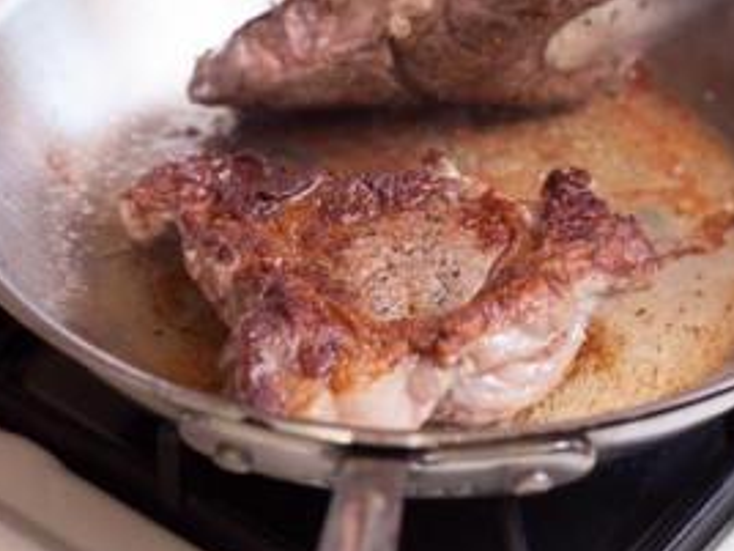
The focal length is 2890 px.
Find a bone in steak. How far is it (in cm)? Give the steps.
Position in the image: (390, 280)
Endpoints: (132, 237), (647, 275)
Span in the image = √((647 - 132)² + (275 - 237)²) = 516 px
Physical span ≈ 14.7 cm
Depth = focal length · physical span / span in the image = 2890 · 14.7 / 516 = 82.3 cm
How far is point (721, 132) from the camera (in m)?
0.953
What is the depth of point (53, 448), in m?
0.826
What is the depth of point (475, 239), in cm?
84.1
